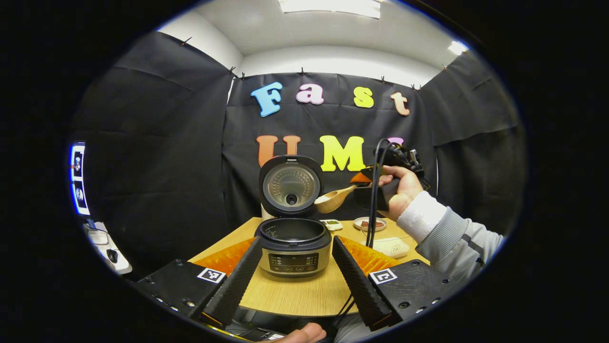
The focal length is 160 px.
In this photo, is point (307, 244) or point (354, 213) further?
point (354, 213)

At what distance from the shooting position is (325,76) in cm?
103.3

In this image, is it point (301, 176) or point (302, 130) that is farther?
point (302, 130)

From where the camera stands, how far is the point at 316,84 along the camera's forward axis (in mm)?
1050

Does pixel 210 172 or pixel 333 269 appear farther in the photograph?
pixel 210 172

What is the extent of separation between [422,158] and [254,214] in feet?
4.500

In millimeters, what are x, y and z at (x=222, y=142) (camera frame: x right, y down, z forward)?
(-617, -266, 1009)

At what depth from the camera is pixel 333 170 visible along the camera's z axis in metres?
1.057

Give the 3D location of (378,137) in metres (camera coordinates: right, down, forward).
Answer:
(0.557, -0.309, 1.014)

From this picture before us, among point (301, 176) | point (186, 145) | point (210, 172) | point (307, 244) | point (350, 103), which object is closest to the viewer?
point (307, 244)

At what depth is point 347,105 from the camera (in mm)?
1033

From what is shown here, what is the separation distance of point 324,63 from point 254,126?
955 millimetres

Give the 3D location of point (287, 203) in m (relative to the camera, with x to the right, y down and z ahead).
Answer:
(-0.062, 0.123, 0.547)

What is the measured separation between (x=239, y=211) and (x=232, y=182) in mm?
253

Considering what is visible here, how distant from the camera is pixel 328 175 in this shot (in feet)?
3.463

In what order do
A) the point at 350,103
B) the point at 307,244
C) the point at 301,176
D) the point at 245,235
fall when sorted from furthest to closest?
the point at 350,103 > the point at 245,235 > the point at 301,176 > the point at 307,244

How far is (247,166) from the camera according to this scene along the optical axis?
1.031 metres

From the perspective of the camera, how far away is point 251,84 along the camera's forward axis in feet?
3.426

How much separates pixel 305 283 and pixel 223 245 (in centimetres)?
37.5

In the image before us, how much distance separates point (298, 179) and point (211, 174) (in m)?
0.736

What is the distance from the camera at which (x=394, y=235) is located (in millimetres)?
609

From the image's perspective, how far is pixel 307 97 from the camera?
41.65 inches

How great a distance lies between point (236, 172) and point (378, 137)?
1091 mm
